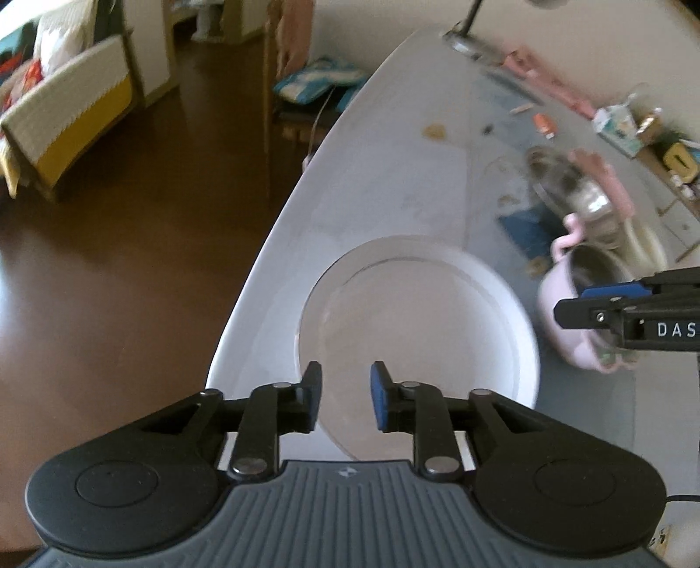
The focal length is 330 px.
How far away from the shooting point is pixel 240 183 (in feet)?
4.259

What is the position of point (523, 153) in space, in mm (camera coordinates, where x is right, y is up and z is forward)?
(311, 241, 480)

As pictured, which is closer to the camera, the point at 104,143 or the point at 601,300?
the point at 601,300

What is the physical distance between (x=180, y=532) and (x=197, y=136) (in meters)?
1.780

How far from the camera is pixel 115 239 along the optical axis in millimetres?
1076

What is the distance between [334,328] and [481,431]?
182mm

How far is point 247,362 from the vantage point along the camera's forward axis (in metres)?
0.246

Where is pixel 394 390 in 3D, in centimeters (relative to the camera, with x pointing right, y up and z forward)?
(1.6, -3.3, 10.3)

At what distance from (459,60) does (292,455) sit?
3.039 ft

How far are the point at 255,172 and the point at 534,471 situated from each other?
1475 mm

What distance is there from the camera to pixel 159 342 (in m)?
0.936

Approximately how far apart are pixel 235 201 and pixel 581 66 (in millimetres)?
1481

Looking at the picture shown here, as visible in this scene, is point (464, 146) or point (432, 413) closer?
point (432, 413)

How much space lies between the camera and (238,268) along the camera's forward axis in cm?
111.2

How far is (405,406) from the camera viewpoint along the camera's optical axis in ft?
0.314

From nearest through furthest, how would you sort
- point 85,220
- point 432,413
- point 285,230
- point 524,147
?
point 432,413 → point 285,230 → point 524,147 → point 85,220

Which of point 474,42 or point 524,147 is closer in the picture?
point 524,147

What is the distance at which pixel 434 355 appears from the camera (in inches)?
10.42

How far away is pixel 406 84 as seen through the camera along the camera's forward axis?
520 mm

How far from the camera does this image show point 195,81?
171.5cm

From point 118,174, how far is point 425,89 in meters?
1.443

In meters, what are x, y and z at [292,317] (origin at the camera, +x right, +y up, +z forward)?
(-0.045, -0.023, 0.271)

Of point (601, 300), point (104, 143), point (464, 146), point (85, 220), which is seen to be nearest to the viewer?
point (601, 300)
